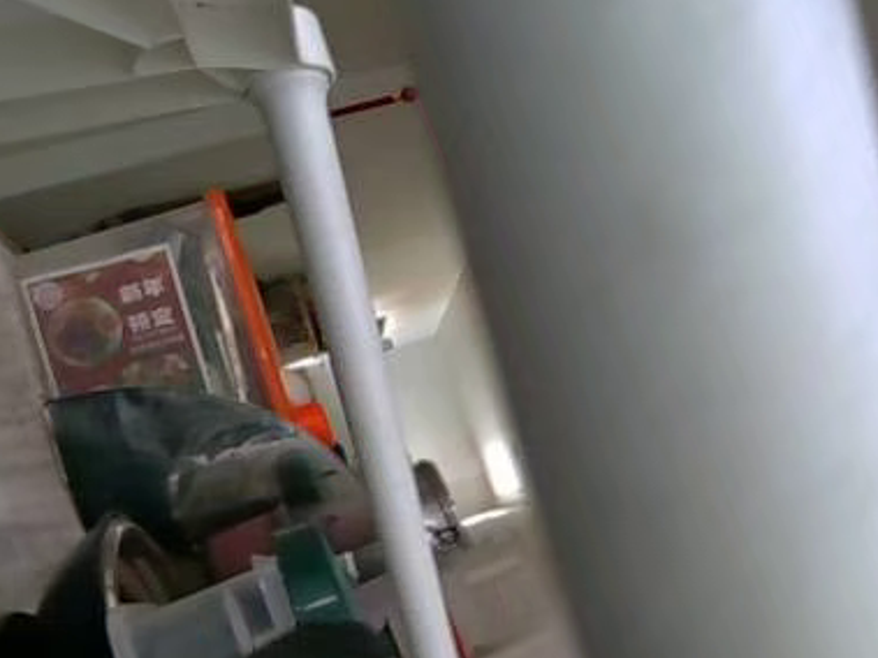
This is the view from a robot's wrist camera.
Question: Which of the red poster or the white tube could a straight wire from the camera reach only using the longer length?
Answer: the red poster

Question: With only rightward moves allowed in the camera's view, which of the white tube or the red poster should be moved to close the gap between them?
Answer: the red poster

Question: A curtain drawn across the picture starting from the right side would cover which first, the red poster or the white tube?
Answer: the white tube

